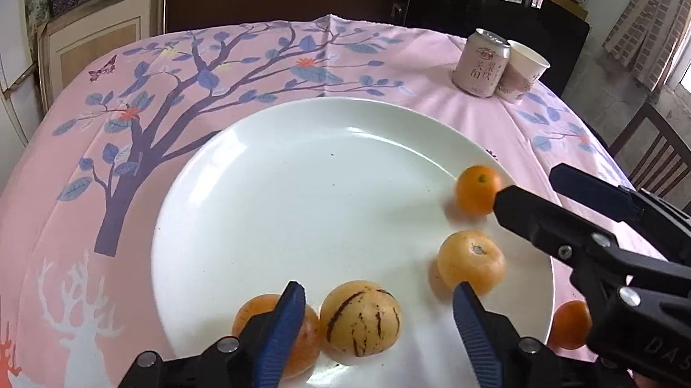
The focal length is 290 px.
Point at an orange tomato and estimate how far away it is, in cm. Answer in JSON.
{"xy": [479, 183], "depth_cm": 19.9}
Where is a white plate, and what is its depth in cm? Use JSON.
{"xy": [323, 194], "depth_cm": 20.9}
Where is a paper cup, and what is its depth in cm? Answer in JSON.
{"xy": [524, 67], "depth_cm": 34.2}
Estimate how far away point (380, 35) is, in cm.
43.5
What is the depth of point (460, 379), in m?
0.147
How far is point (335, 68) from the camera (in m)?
0.337
